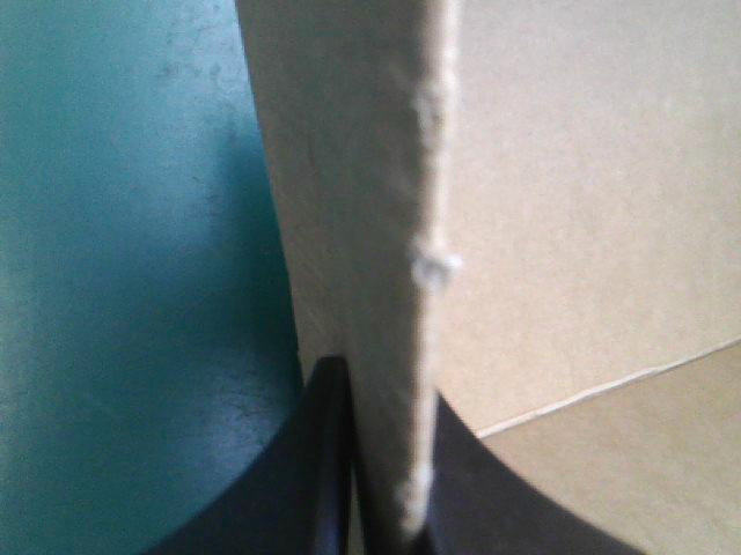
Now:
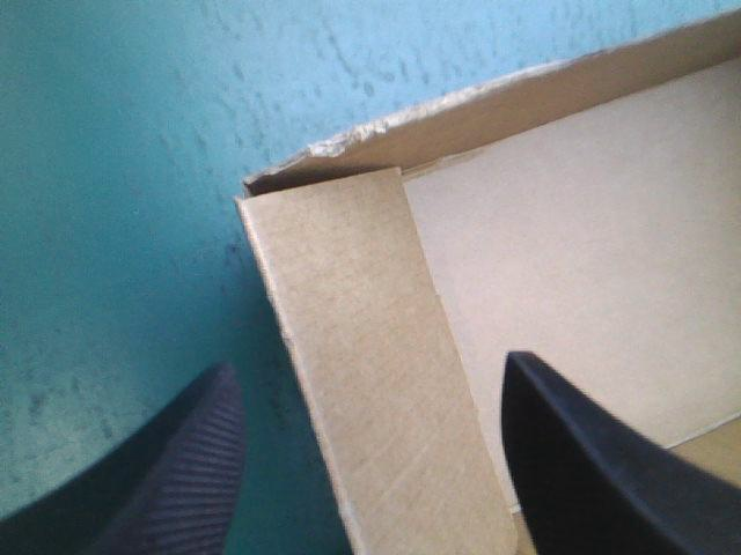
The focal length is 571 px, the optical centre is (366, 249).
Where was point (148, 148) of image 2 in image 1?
out of view
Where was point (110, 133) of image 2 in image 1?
out of view
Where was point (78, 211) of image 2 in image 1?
out of view
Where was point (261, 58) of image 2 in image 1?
out of view
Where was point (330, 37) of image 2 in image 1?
out of view
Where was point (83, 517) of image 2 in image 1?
on the gripper
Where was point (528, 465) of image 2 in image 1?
on the gripper
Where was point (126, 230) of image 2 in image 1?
out of view
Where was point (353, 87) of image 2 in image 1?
out of view
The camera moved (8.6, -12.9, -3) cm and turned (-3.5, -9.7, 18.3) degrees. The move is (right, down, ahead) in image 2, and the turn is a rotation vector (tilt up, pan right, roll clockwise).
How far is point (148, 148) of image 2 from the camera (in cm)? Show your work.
Same point in image 1: out of view, so can't triangulate
Estimated depth ~ 26.5 cm
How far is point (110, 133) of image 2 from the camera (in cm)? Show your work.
Same point in image 1: out of view, so can't triangulate
Estimated depth ~ 26.3 cm
